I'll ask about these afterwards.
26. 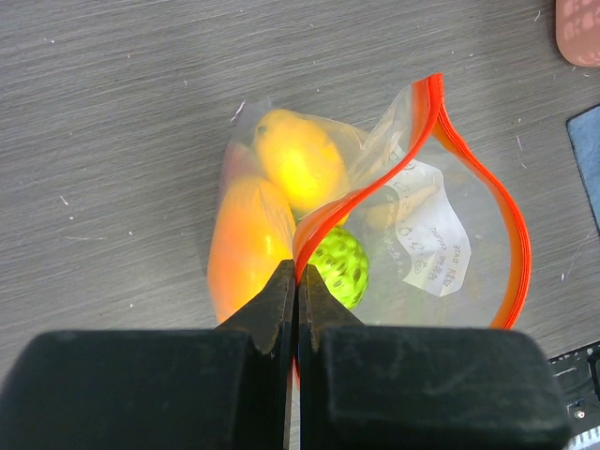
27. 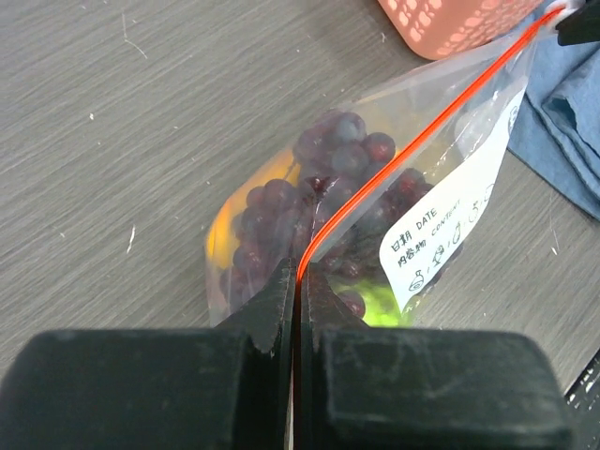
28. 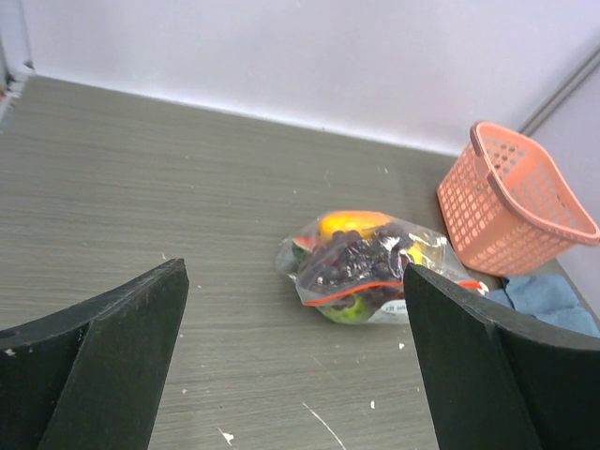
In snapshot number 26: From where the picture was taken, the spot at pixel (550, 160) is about 0.418 m away.
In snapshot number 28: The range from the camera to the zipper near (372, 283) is 0.427 m.
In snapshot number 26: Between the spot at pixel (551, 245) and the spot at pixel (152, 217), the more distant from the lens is the spot at pixel (551, 245).
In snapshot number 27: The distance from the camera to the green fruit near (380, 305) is 0.182 m.
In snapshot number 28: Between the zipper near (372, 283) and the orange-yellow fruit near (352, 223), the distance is 0.110 m.
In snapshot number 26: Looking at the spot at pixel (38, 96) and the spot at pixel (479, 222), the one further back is the spot at pixel (479, 222).
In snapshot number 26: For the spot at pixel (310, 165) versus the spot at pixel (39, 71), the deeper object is the spot at pixel (39, 71).
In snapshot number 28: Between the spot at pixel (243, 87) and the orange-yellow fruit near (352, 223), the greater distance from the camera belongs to the spot at pixel (243, 87).
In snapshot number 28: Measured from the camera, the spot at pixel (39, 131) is 0.568 m away.
